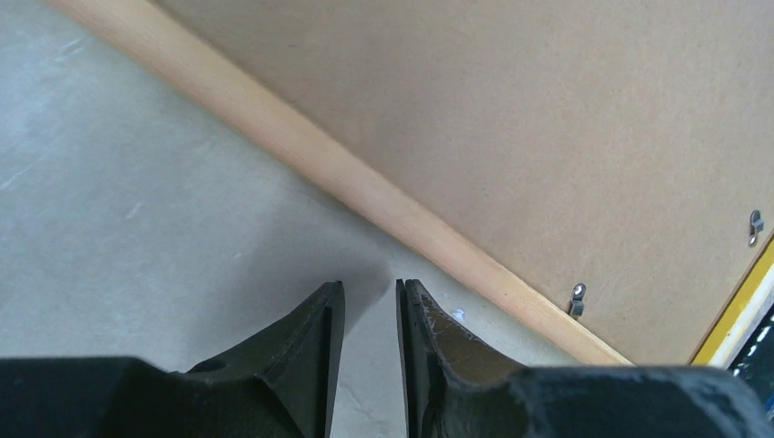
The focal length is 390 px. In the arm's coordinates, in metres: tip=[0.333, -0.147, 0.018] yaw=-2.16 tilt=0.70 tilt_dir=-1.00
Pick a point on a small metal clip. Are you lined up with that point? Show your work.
Small metal clip: at (756, 223)
Going straight down, the gripper lands at: (367, 283)
Gap right in the picture ≈ 0.250 m
Gap up in the picture ≈ 0.008 m
Picture right, in the arm's axes = (cos(yaw), sin(yaw)) = (cos(-2.16), sin(-2.16)) = (-0.556, -0.831)
Picture up, in the arm's axes = (-sin(yaw), cos(yaw)) = (0.831, -0.556)
Move = gap right × picture right + gap up × picture up = 0.250 × (-0.556, -0.831) + 0.008 × (0.831, -0.556) = (-0.132, -0.212) m
Goal = tip + move = (0.333, -0.147) + (-0.132, -0.212) = (0.201, -0.359) m
Length of the move = √((-0.132)² + (-0.212)²) = 0.250 m
Lined up (within 0.02 m)? 0.250 ≥ 0.02, so no
